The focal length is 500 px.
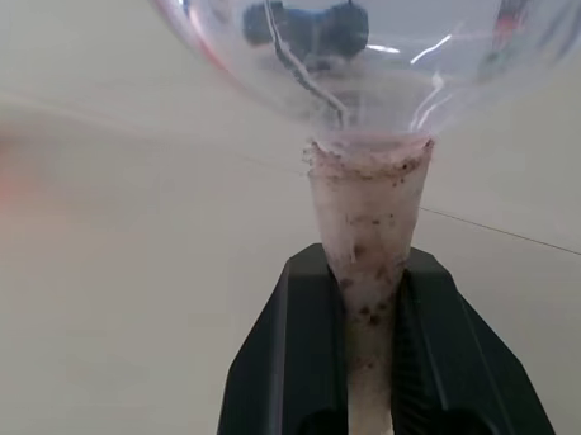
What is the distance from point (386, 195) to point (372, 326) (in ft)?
0.071

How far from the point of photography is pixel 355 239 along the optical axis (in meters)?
0.070

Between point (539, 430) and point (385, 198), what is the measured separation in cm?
3.4

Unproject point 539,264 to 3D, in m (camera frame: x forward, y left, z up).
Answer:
(0.152, -0.077, -0.015)

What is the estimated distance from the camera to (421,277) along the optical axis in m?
0.077

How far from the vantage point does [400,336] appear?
74mm

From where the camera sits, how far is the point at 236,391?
2.46 inches

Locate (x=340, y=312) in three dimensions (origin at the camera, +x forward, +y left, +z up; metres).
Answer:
(0.073, -0.007, -0.014)

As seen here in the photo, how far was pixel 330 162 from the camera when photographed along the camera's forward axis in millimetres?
66

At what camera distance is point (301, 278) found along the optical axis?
7.6cm

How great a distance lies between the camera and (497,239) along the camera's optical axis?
163mm

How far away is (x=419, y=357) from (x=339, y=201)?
0.023 metres

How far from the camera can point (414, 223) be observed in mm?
71

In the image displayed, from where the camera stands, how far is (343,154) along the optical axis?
2.57 inches

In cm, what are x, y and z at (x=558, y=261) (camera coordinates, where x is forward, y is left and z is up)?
(15.3, -8.4, -1.4)
